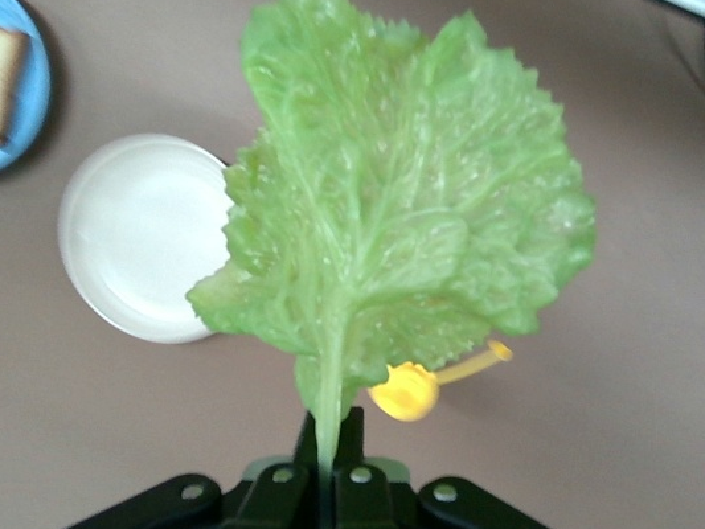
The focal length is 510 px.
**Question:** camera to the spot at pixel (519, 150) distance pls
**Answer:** About 0.135 meters.

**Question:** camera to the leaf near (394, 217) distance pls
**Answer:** About 0.135 meters.

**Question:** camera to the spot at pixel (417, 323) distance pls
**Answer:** About 0.147 meters.

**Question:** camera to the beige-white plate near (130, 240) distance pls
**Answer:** About 0.521 meters.

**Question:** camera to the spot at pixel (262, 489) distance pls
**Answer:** About 0.115 meters.

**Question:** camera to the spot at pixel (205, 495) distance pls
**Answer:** About 0.112 meters.

